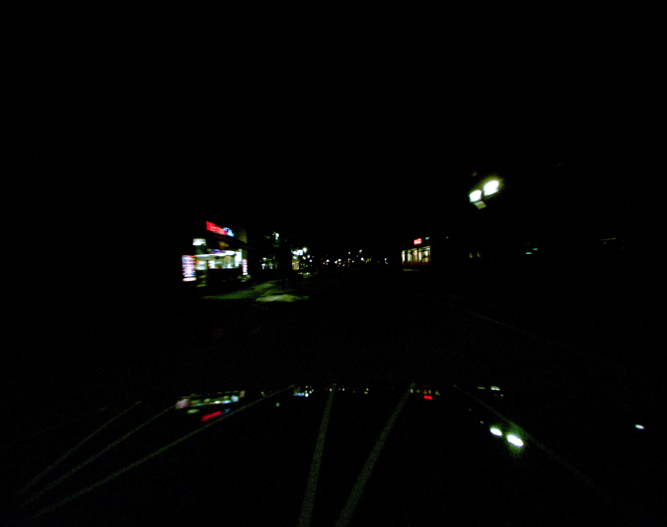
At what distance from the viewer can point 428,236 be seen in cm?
1499

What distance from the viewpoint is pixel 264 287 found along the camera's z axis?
689 inches

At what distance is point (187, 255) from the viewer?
11.4 metres

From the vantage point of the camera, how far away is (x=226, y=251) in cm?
1570

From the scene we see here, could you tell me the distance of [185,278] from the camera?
11.1 metres

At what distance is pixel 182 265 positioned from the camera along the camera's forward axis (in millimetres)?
11087

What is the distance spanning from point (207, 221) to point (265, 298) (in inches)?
228

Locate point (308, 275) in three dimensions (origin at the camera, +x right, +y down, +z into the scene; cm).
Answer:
(-279, 105, 2490)

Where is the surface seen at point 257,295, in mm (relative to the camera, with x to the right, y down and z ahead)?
(-4376, 1619, 13184)

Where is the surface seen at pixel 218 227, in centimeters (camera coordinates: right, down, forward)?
(-724, -238, 1459)

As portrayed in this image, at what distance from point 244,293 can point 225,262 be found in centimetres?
597

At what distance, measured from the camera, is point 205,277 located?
42.9 ft

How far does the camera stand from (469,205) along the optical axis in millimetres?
22762

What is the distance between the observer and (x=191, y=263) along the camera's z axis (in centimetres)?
1170
